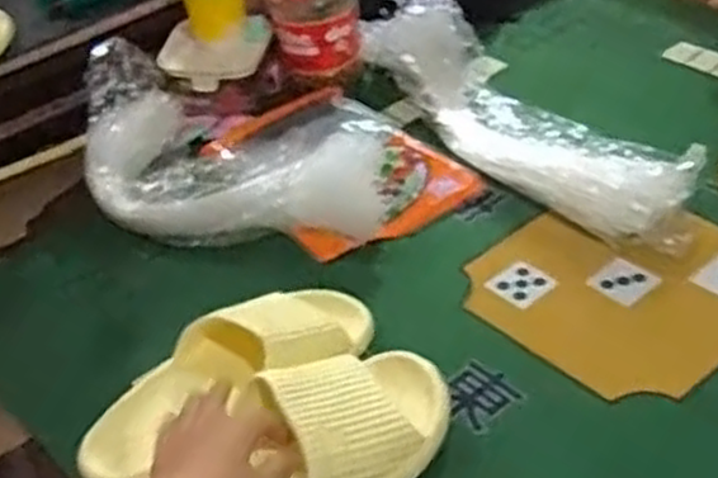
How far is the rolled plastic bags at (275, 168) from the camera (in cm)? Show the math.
Opposite edges: (86, 124), (393, 207)
True size ≈ 30.6 cm
Apparent size = √((393 - 86)² + (207 - 124)²) = 318 px
Focal length ≈ 940 px
Distance = focal length × true size / apparent size = 940 × 30.6 / 318 = 90.5 cm
